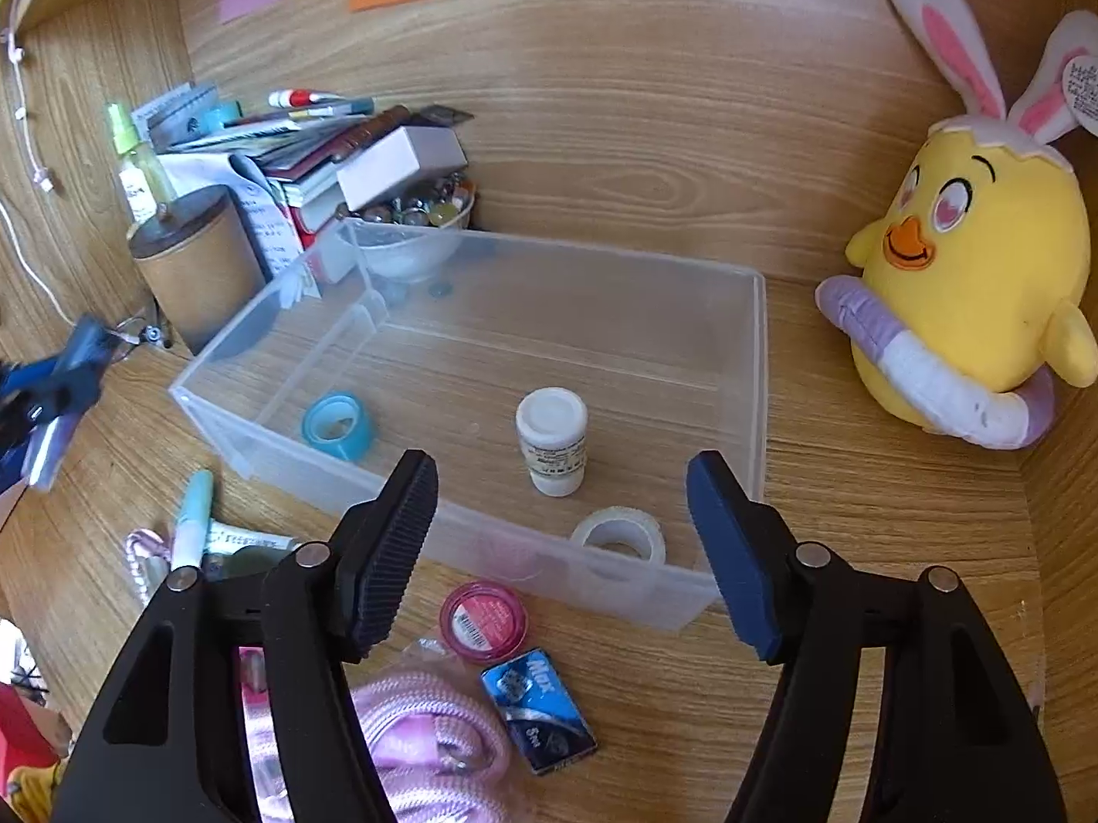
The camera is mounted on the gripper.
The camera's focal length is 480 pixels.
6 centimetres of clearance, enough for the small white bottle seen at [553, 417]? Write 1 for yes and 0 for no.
1
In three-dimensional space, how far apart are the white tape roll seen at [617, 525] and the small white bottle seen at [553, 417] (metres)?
They're about 0.051 metres apart.
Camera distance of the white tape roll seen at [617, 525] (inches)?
7.1 inches.
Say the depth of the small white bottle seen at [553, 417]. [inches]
That's 7.5 inches.
